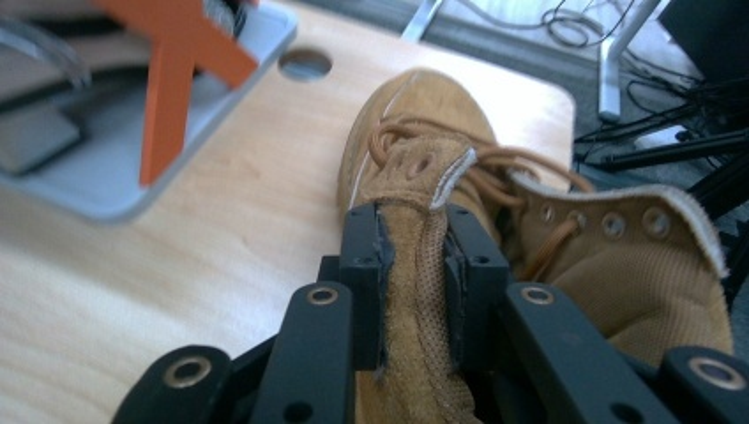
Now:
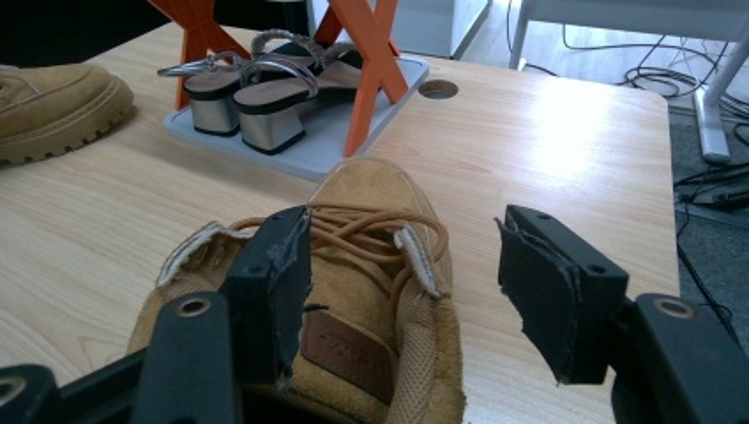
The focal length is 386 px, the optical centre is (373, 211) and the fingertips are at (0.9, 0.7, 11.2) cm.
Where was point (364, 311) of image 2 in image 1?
out of view
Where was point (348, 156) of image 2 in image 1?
[148, 183]
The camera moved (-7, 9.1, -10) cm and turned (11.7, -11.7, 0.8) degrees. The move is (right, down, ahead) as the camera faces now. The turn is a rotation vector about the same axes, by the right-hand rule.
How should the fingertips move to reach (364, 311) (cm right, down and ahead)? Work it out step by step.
Match in image 1: out of view, so can't triangulate
Depth by eye ~ 17.4 cm
Right of the camera = (x - centre x) * depth / focal length = (364 - 373) * 17.4 / 386 = -0.4 cm
Down from the camera = (y - centre y) * depth / focal length = (311 - 211) * 17.4 / 386 = 4.5 cm
From the fingertips = (right, down, depth) - fingertips = (-0.4, 4.5, 17.4) - (0.9, 0.7, 11.2) = (-1.3, 3.8, 6.2) cm
Between the fingers? no
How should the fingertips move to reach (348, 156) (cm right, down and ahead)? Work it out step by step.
Match in image 1: (148, 183)
Lens distortion: small
With the camera's turn undone = (148, 183) rotated by (-11.7, 11.7, -0.8) degrees = (243, 264)
Parallax in y = 264 - 156 = 108 px
Pixels from centre = 264 - 211 = 53 px
Depth = (focal length * move down - pixels from centre * move ahead) / parallax = (386 * 9.1 - 53 * (-10)) / 108 = (3512.6 - (-530)) / 108 = 4042.6 / 108 = 37.4 cm
Right of the camera = (x - centre x) * depth / focal length = (348 - 373) * 37.4 / 386 = -2.4 cm
Down from the camera = (y - centre y) * depth / focal length = (156 - 211) * 37.4 / 386 = -5.3 cm
From the fingertips = (right, down, depth) - fingertips = (-2.4, -5.3, 37.4) - (0.9, 0.7, 11.2) = (-3.3, -6.0, 26.2) cm
Between the fingers? no
